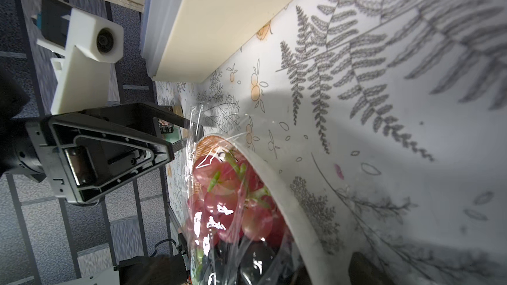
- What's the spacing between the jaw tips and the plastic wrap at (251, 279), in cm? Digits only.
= 1.2
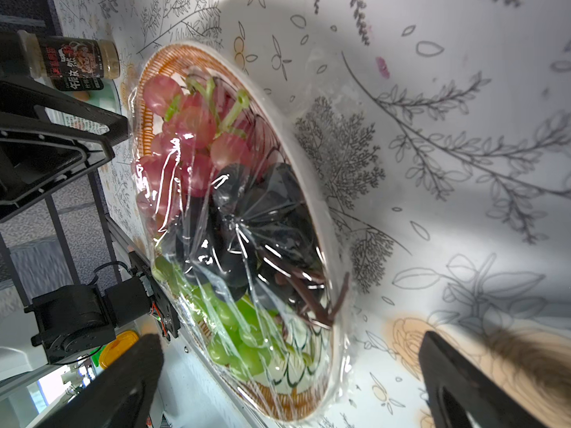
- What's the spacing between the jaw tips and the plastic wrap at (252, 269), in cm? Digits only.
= 3.1
